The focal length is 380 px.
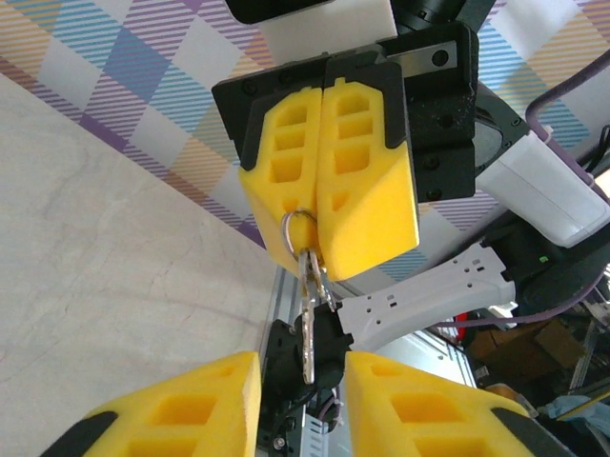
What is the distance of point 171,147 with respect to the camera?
0.69m

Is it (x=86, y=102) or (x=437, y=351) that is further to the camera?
(x=437, y=351)

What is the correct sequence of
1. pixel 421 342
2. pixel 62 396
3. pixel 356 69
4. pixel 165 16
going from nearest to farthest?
pixel 356 69, pixel 62 396, pixel 165 16, pixel 421 342

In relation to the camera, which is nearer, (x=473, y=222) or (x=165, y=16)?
(x=165, y=16)

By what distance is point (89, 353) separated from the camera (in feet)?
1.30

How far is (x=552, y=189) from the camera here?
306 millimetres

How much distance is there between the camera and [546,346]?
292.2 cm

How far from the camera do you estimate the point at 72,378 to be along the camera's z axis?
37.0 centimetres

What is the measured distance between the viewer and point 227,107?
6.09 inches

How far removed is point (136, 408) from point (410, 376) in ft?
0.17

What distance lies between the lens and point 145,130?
682 millimetres

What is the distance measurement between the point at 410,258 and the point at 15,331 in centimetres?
66.8

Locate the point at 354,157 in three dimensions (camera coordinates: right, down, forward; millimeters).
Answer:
(15, -20, 105)

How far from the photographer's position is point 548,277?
37.5 centimetres

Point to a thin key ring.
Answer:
(296,222)

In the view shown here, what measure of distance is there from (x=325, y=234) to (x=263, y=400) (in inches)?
18.06

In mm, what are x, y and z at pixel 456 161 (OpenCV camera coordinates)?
(64, -28, 153)

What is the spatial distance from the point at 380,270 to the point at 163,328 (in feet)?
1.61
